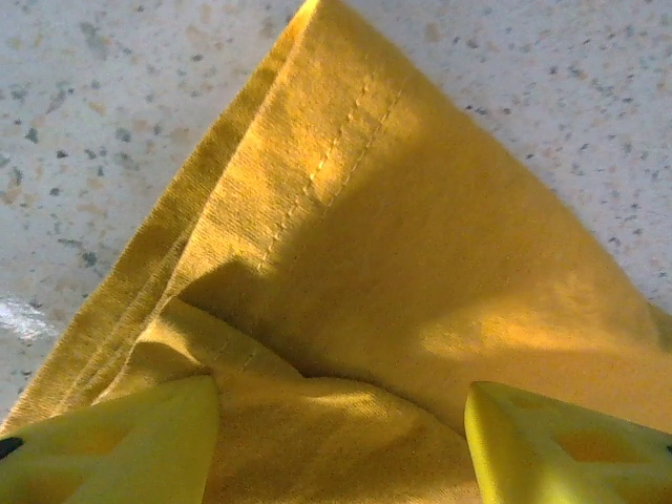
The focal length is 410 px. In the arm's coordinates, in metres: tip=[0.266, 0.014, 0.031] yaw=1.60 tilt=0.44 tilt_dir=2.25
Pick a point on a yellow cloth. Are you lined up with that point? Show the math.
Yellow cloth: pixel (351, 257)
Going straight down, the gripper lands at: (322, 372)
Offset right in the picture ≈ 0.008 m
Offset up in the picture ≈ 0.030 m
Picture right, in the arm's axes = (cos(yaw), sin(yaw)) = (cos(1.60), sin(1.60)) = (-0.029, 1.000)
Picture up, in the arm's axes = (-sin(yaw), cos(yaw)) = (-1.000, -0.029)
Move = offset right × picture right + offset up × picture up = 0.008 × (-0.029, 1.000) + 0.030 × (-1.000, -0.029) = (-0.030, 0.007) m
Target = tip + move = (0.266, 0.014) + (-0.030, 0.007) = (0.236, 0.021) m
Distance to move = √((-0.030)² + 0.007²) = 0.031 m
Lined up (within 0.02 m)? 0.031 ≥ 0.02, so no
